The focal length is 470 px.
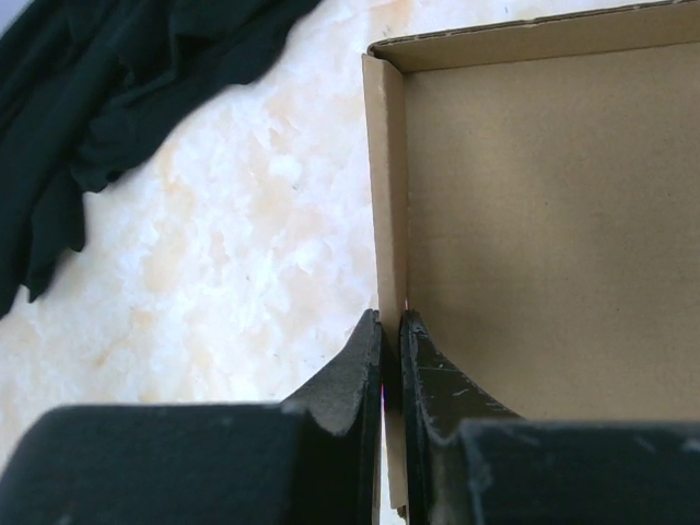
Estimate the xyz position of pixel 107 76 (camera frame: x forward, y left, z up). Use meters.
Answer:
(0.368, 0.180, 0.139)

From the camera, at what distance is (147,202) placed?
0.358 meters

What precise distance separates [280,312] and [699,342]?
207 millimetres

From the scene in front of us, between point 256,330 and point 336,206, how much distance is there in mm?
89

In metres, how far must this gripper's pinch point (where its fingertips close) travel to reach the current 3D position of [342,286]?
0.110

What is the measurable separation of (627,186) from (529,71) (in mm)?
44

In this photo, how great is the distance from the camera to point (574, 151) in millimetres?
133

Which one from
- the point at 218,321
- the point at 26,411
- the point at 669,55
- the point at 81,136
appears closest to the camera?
the point at 669,55

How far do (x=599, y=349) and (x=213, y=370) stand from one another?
23.4cm

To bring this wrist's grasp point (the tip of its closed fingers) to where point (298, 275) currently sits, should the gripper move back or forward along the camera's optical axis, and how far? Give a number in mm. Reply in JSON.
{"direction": "forward", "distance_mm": 126}

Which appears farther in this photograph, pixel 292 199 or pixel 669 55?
pixel 292 199

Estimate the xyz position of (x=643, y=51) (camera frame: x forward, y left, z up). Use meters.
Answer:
(0.123, -0.081, 0.059)

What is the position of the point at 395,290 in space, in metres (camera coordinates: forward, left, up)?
(0.131, -0.013, -0.008)

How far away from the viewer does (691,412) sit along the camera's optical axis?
13.3 cm

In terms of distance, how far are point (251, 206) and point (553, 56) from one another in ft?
0.690

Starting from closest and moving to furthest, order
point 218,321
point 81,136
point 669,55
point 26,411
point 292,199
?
point 669,55 → point 292,199 → point 218,321 → point 81,136 → point 26,411

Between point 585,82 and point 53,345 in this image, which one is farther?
point 53,345

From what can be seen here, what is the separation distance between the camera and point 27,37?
0.407 metres

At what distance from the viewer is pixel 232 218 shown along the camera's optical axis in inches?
12.16

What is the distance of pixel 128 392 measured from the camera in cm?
34.7

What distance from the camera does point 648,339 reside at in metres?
0.134

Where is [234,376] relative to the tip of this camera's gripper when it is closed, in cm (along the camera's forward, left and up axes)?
(14.4, 8.3, -5.0)

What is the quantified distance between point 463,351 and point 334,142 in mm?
159

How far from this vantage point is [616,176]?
0.130 m

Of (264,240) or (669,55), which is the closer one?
(669,55)

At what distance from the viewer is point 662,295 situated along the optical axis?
0.431ft

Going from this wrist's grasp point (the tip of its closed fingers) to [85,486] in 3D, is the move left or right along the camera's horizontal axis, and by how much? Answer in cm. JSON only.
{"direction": "left", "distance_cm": 3.1}
